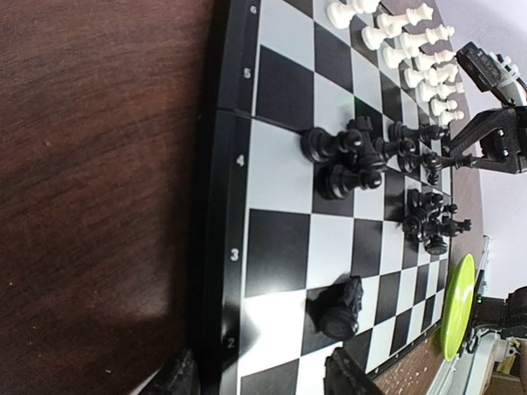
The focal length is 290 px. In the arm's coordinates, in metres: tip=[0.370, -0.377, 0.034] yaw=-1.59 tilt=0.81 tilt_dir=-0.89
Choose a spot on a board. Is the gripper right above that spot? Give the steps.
Board: pixel (273, 244)
Going straight down, the gripper lands at: (248, 354)
Gap right in the picture ≈ 0.010 m
Gap up in the picture ≈ 0.041 m
Picture right, in the arm's axes = (cos(yaw), sin(yaw)) = (cos(-1.59), sin(-1.59)) = (-0.019, -1.000)
Picture up, in the arm's axes = (-sin(yaw), cos(yaw)) = (1.000, -0.019)
Move = gap right · picture right + gap up · picture up = 0.010 · (-0.019, -1.000) + 0.041 · (1.000, -0.019) = (0.041, -0.011) m
Target = tip + move = (0.370, -0.377) + (0.041, -0.011) = (0.411, -0.388) m
Distance to move = √(0.041² + (-0.011)²) = 0.042 m
Lined up (within 0.02 m)? 0.042 ≥ 0.02, so no
